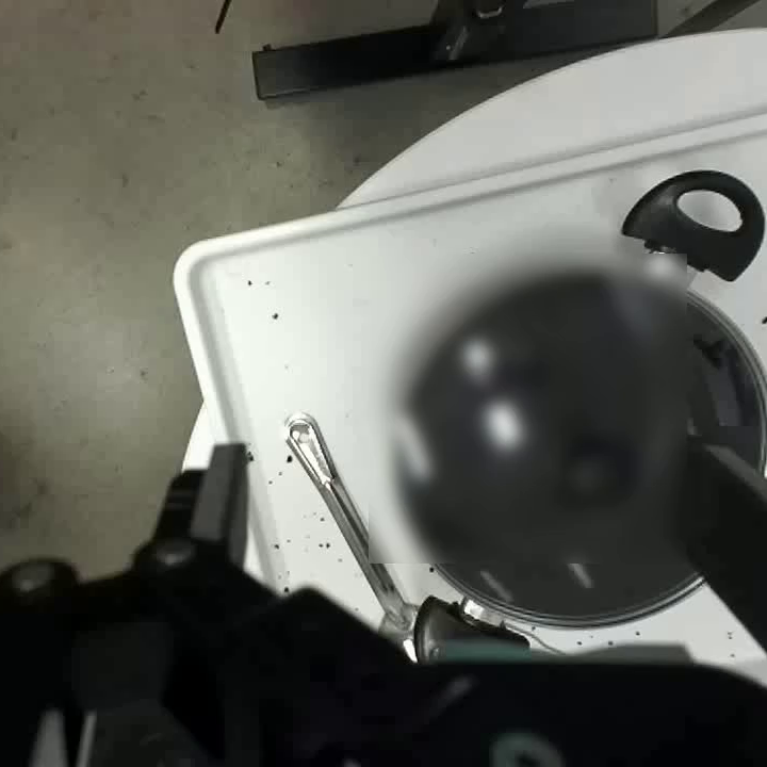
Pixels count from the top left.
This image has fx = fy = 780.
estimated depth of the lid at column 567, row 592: 56.9 cm
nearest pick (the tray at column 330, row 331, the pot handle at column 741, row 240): The pot handle
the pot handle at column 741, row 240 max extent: 7.8 cm
